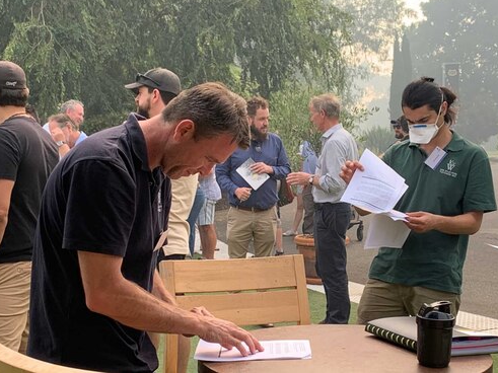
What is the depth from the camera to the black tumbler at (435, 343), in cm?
244.5
